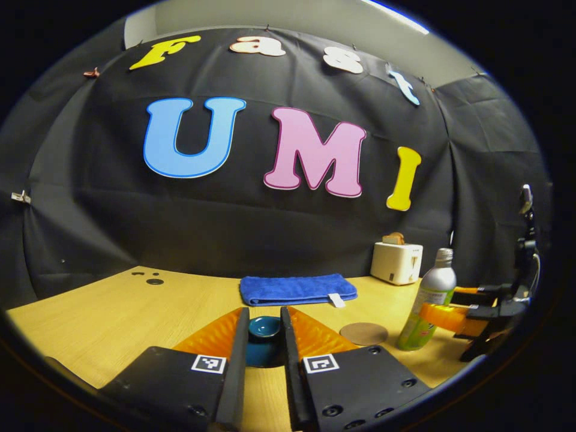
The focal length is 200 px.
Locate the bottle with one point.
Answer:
(428, 296)

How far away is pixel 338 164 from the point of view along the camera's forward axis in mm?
696

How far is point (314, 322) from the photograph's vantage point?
10.5cm

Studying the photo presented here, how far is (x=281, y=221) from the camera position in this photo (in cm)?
66.0

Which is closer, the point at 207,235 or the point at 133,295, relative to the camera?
the point at 133,295

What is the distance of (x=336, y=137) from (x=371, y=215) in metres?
0.380

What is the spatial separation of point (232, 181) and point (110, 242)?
1.731 ft

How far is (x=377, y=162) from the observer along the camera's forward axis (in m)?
0.747

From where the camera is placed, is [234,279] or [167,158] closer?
[167,158]

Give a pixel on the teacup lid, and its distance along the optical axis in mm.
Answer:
[263, 340], 98 mm

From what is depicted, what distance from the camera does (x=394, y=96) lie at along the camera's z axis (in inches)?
31.06

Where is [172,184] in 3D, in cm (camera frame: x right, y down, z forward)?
(-36.3, -11.7, 53.1)

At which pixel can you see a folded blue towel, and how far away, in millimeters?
(297, 288), 530 millimeters

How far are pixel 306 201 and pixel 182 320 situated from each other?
0.553m

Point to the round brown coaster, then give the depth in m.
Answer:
(364, 332), 0.297 m

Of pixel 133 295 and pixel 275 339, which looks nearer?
pixel 275 339

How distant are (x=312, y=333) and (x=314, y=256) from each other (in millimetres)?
635

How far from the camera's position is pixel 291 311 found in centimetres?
12.4

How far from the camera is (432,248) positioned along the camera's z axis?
2.724 ft

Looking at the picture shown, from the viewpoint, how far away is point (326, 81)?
0.693m

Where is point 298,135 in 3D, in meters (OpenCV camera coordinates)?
(0.043, -0.329, 0.645)
